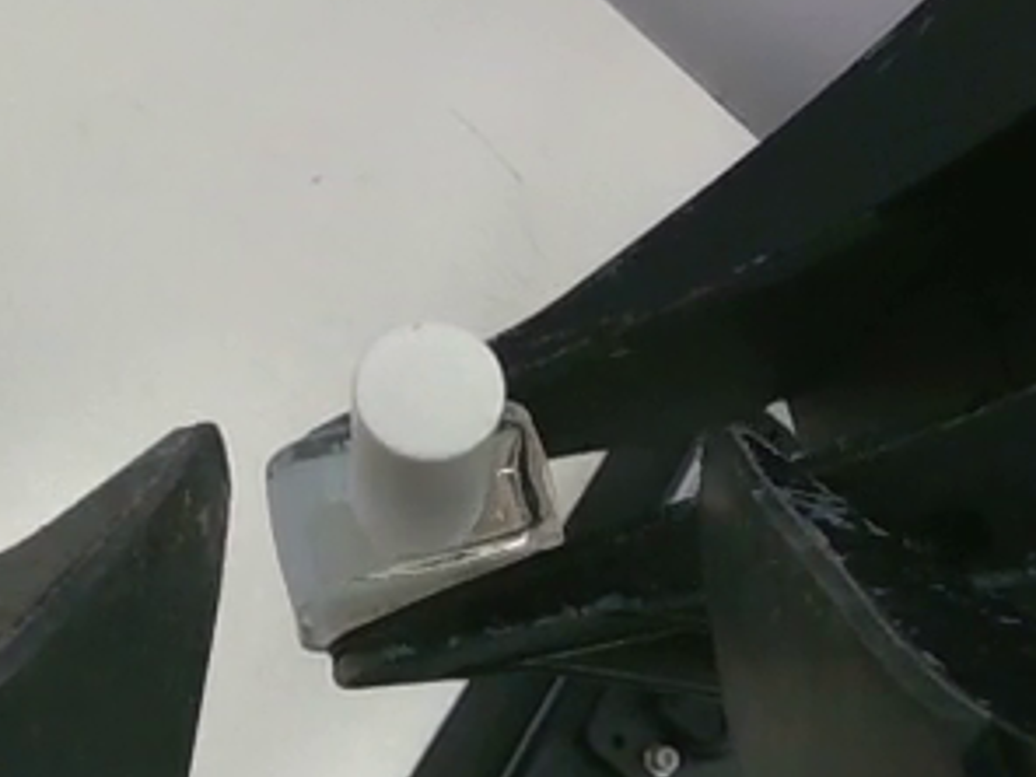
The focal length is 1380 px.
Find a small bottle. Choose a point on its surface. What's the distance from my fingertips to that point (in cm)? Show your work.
Where the fingertips would meet: at (462, 452), depth: about 14.9 cm
Small bottle: at (418, 491), depth: about 15.0 cm
Forward = object depth - fingertip depth = 15.0 - 14.9 = 0.1 cm
Right of the fingertips: about -0.5 cm
Down from the fingertips: about 0.4 cm
Distance = sqrt(forward^2 + right^2 + down^2) = sqrt(0.1^2 + (-0.5)^2 + 0.4^2) = 0.6 cm
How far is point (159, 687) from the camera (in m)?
0.117
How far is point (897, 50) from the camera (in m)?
0.157
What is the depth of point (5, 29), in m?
0.577
